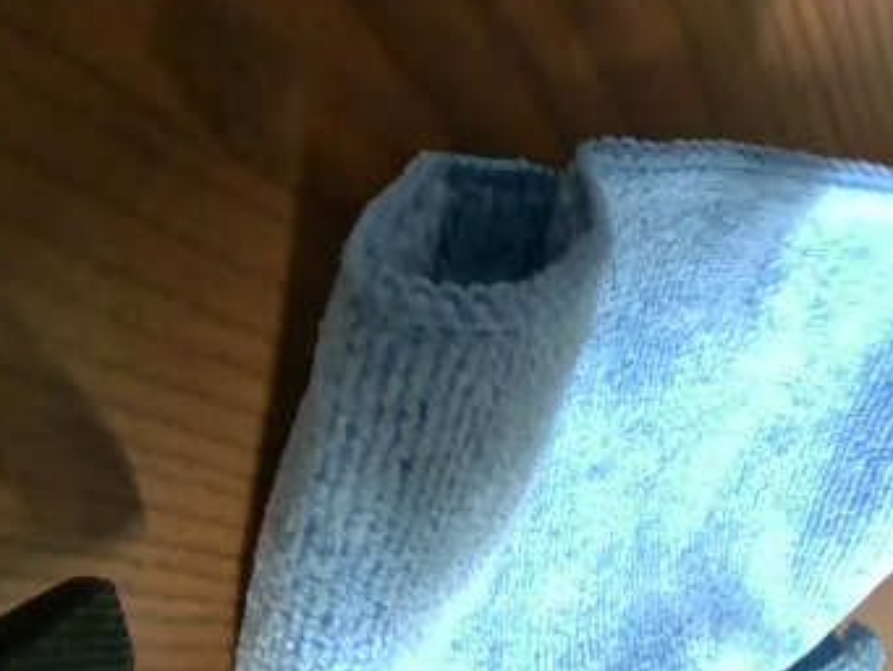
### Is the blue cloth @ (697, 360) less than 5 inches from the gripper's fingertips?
Yes.

